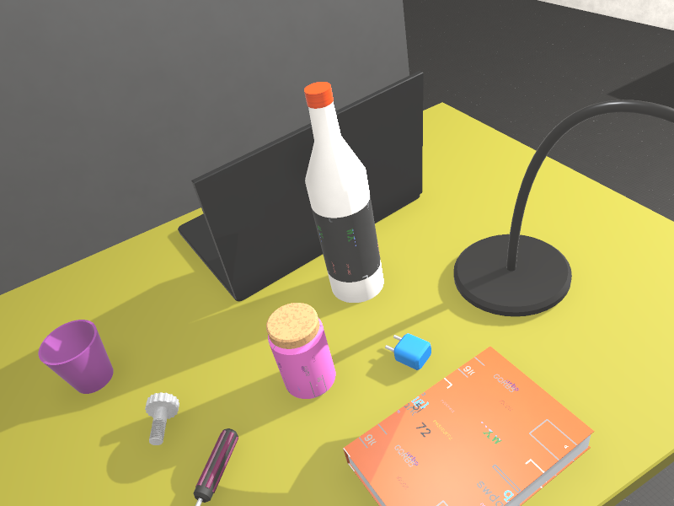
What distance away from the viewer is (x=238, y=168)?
0.682m

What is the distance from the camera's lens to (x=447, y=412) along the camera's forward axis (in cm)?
59.2

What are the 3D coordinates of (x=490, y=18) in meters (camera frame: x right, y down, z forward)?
(1.070, -1.633, 3.907)

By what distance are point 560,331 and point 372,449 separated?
0.281m

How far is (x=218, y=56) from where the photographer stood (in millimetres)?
1044

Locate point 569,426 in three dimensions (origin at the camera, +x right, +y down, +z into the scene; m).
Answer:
(0.232, 0.172, 0.558)

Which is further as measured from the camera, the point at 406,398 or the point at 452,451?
the point at 406,398

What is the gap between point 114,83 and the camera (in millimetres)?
981

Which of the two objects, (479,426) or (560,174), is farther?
(560,174)

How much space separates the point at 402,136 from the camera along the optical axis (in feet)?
2.708

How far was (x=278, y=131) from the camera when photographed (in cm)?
118.5

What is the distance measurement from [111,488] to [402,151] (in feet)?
1.921

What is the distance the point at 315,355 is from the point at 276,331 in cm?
5.2

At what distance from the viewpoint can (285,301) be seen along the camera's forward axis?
807 millimetres

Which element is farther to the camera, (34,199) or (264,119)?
(264,119)

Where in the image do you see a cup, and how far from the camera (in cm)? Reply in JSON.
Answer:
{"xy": [82, 367], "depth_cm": 70.1}

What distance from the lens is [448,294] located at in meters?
0.762

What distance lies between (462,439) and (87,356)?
1.512ft

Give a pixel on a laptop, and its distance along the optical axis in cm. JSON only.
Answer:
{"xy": [275, 198], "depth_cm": 74.7}
